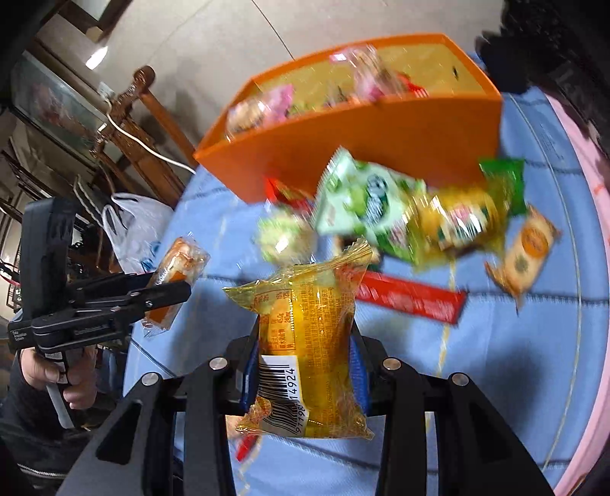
Q: Give the depth of the red bar relative to the camera.
A: 18.2 centimetres
Q: How much distance lies between pixel (300, 443) and the white plastic bag at (130, 225), point to point?
A: 80.8 centimetres
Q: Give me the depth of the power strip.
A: This photo doesn't show any power strip.
Q: Can you tell if pixel (374, 92) is more than 12 centimetres away from the camera? Reply YES or NO.
A: YES
Q: Locate a yellow snack packet and estimate the distance from the camera (centimeters).
A: (309, 343), 9.5 centimetres
Q: Where in the image can you see an orange box?
A: (366, 153)
